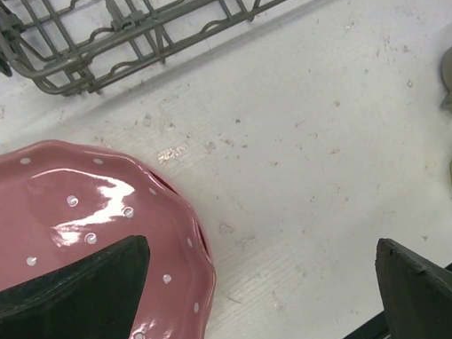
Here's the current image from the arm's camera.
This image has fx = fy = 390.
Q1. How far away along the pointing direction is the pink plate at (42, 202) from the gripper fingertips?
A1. Looks like 81 millimetres.

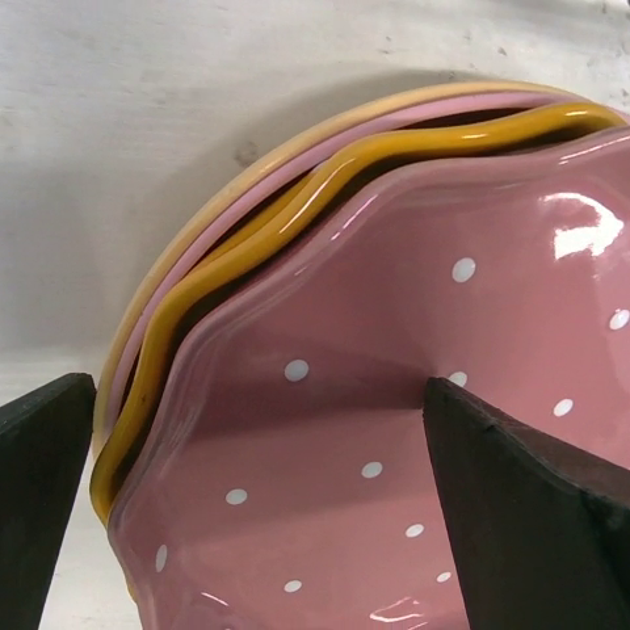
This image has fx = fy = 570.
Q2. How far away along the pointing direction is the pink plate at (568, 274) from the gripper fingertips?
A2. Looks like 19 millimetres.

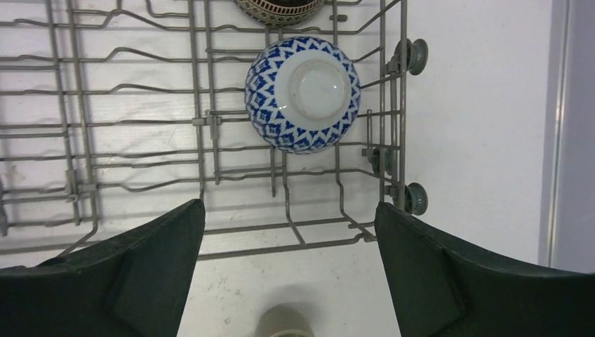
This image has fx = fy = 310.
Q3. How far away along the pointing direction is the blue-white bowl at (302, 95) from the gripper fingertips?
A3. Looks like 128 millimetres.

